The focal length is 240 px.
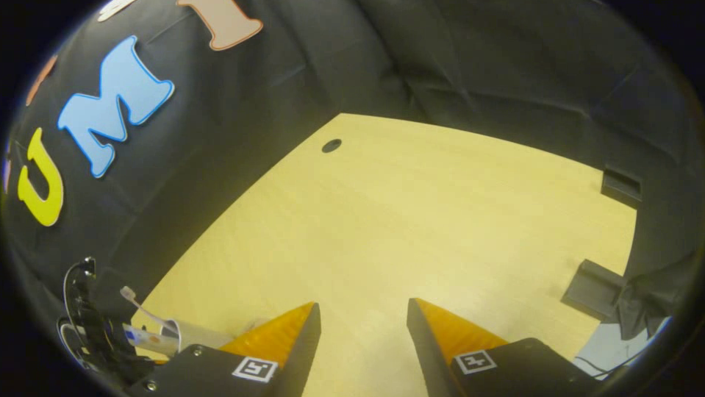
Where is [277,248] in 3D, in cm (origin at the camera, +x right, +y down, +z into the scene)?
(-12.7, 9.6, 37.6)

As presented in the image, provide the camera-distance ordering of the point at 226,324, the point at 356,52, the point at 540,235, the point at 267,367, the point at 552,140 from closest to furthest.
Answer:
the point at 267,367, the point at 540,235, the point at 226,324, the point at 552,140, the point at 356,52

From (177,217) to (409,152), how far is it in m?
0.61

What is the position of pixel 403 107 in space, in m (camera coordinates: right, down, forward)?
(0.171, -0.346, 0.726)

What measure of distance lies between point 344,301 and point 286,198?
11.71 inches

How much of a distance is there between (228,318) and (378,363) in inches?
10.20

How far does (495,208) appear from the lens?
10.03 inches

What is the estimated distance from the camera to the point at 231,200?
612 millimetres

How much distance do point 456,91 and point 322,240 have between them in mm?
528

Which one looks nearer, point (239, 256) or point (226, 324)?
point (226, 324)

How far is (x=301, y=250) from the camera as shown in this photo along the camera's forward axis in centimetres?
34.9

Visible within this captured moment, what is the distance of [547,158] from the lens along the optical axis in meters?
0.26

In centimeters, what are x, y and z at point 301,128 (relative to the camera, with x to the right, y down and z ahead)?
(-15.6, -24.1, 67.4)

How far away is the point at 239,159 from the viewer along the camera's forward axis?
0.59 metres

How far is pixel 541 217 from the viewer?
0.21 m

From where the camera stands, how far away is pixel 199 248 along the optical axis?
520 millimetres

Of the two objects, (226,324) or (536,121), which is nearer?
(226,324)

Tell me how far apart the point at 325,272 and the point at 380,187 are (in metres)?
0.17

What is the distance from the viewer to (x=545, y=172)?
0.25m

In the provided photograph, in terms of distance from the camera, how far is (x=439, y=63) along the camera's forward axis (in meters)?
0.48

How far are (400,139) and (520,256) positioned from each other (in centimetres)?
34.3

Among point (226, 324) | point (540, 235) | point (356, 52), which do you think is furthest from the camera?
point (356, 52)

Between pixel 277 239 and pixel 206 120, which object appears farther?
pixel 206 120
